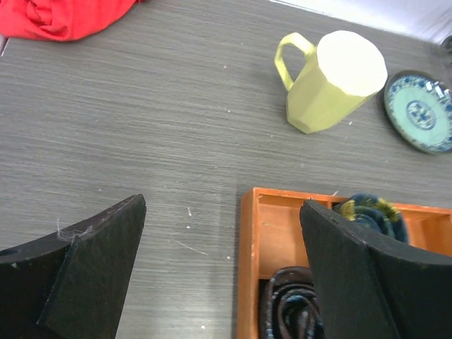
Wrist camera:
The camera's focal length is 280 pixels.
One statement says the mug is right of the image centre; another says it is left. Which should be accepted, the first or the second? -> The first.
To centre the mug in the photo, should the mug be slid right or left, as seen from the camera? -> Left.
